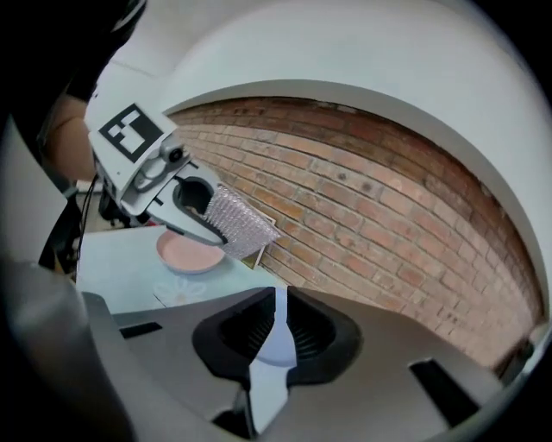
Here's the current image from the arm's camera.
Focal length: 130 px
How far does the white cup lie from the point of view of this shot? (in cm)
not in the image
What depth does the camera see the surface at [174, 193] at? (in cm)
approximately 12.9 cm
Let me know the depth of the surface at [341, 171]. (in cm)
approximately 38.2 cm
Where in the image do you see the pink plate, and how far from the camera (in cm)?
[186, 255], 40.6 cm
